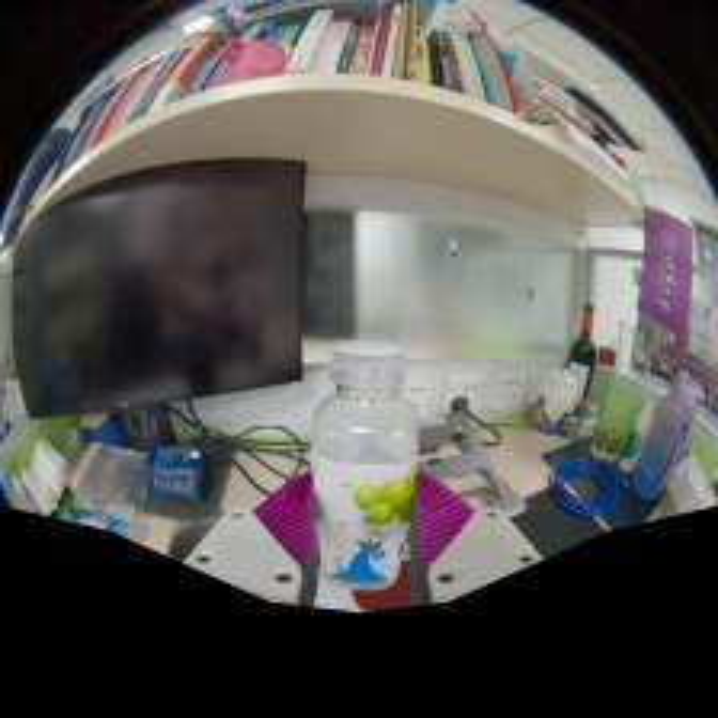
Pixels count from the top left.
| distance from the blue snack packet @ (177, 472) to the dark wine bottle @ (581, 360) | 79 cm |
